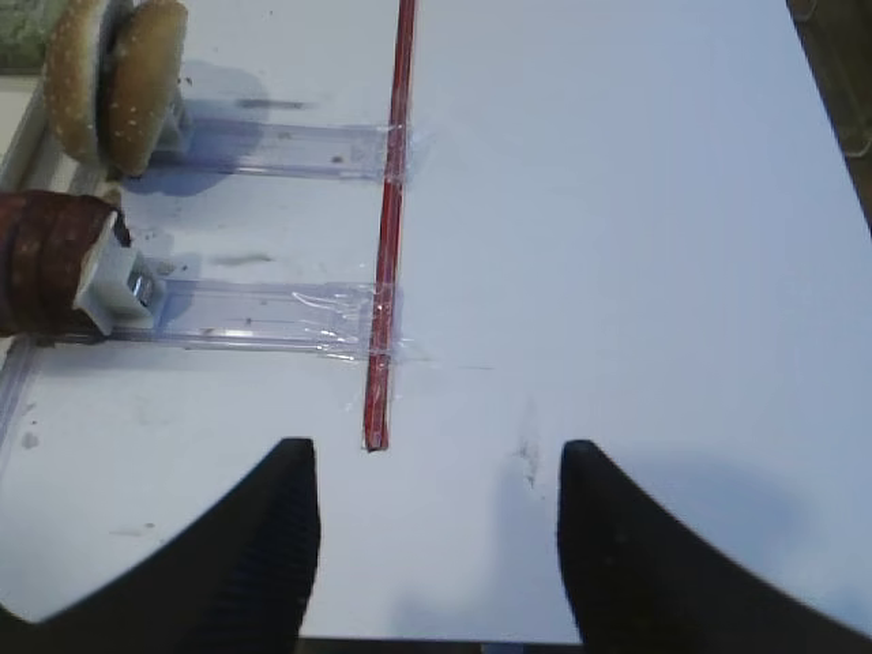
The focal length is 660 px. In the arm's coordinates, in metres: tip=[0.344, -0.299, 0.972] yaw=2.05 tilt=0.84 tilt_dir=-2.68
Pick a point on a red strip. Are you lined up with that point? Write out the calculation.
Red strip: at (376, 398)
Spot straight below the gripper: (424, 577)
Gap right in the picture ≈ -0.024 m
Gap up in the picture ≈ 0.077 m
Picture right, in the arm's axes = (cos(yaw), sin(yaw)) = (cos(2.05), sin(2.05)) = (-0.461, 0.887)
Picture up, in the arm's axes = (-sin(yaw), cos(yaw)) = (-0.887, -0.461)
Move = gap right × picture right + gap up × picture up = -0.024 × (-0.461, 0.887) + 0.077 × (-0.887, -0.461) = (-0.057, -0.057) m
Target = tip + move = (0.344, -0.299) + (-0.057, -0.057) = (0.287, -0.356) m
Length of the move = √((-0.057)² + (-0.057)²) = 0.081 m
Lined up (within 0.02 m)? 0.081 ≥ 0.02, so no
